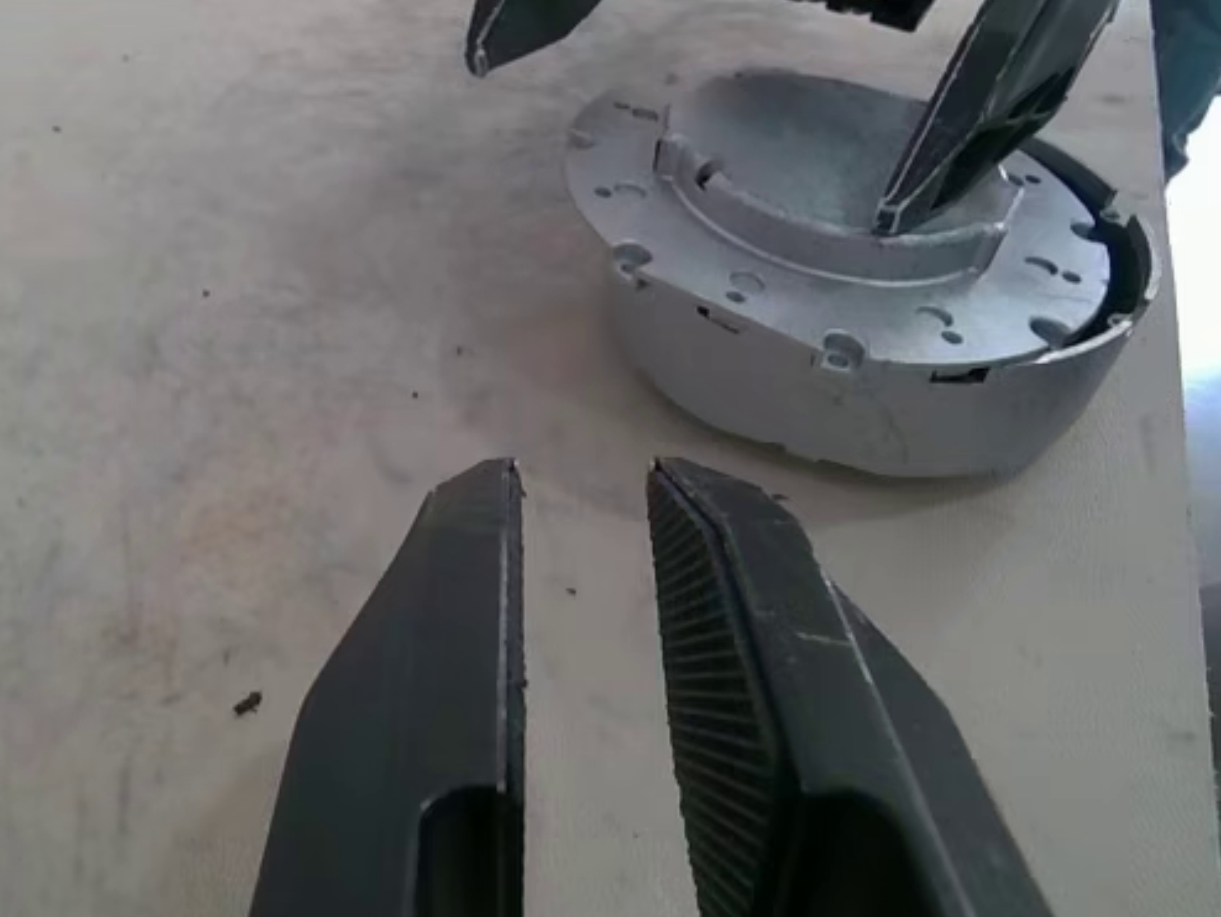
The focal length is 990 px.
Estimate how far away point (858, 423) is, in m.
0.16
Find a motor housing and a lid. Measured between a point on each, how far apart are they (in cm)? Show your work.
Motor housing: at (794, 391), depth ≈ 15.6 cm
Lid: at (868, 265), depth ≈ 15.9 cm
Gap in the image plane ≈ 2.4 cm
Depth gap = 15.9 − 15.6 = 0.3 cm
Total distance = √(gap in the image plane² + depth gap²) = √(2.4² + 0.3²) = 2.4 cm
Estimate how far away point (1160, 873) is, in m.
0.11
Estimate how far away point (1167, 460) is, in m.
0.17
